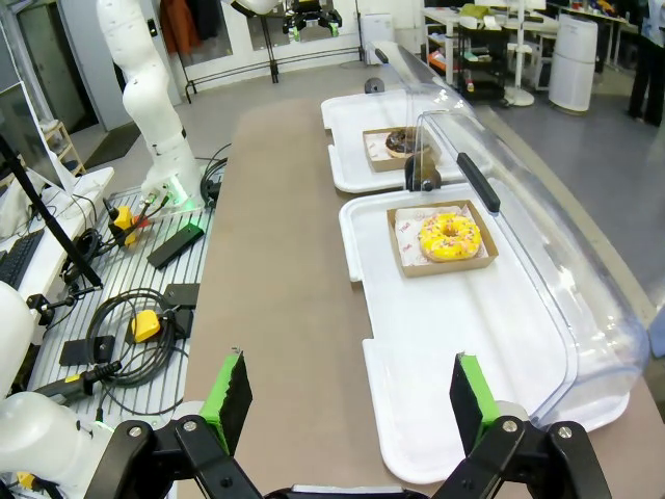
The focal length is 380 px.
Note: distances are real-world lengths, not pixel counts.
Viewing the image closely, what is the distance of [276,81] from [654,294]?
3676 mm

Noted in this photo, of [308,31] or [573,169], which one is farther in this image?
[308,31]

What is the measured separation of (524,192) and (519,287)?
195 mm

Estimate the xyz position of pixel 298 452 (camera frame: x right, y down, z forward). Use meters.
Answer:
(-0.038, 0.214, 0.377)

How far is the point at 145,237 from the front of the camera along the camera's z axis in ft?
3.08

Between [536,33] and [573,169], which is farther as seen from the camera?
[536,33]

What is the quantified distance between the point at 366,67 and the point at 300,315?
3715 millimetres

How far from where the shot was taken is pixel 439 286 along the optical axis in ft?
1.67

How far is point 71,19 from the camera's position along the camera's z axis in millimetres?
2671

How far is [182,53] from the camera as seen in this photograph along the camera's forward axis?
3347 millimetres

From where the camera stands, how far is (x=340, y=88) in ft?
10.38

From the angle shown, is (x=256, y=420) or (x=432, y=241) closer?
(x=256, y=420)

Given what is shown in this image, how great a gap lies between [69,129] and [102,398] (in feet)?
15.46

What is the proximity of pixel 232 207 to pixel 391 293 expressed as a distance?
37.7 centimetres

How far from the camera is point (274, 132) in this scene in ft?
3.07

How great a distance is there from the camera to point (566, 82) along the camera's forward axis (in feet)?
8.38

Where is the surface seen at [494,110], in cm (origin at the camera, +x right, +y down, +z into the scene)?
(135.5, -124.4, 280.7)

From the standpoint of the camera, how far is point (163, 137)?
2.856 feet

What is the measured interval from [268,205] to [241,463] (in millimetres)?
469

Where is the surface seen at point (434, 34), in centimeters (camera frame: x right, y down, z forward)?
(91.4, -201.1, 288.9)

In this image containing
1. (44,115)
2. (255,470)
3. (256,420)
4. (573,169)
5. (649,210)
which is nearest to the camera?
(255,470)

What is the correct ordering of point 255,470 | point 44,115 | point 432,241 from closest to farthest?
point 255,470
point 432,241
point 44,115

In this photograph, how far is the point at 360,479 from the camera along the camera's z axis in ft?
1.14
